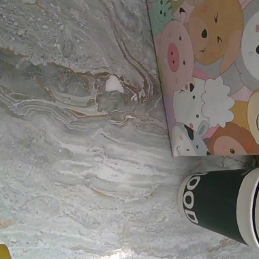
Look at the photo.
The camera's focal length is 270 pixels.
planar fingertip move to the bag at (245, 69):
Right: 80 millimeters, up: 44 millimeters
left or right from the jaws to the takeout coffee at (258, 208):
Right
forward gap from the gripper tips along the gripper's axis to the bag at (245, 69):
151 millimeters
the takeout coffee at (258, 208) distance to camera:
225 millimeters
